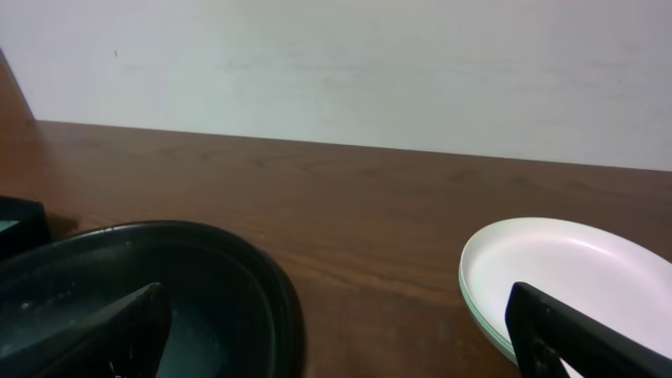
The white plate at x=601, y=273 is located 33.2 cm from the end effector's fingertips.
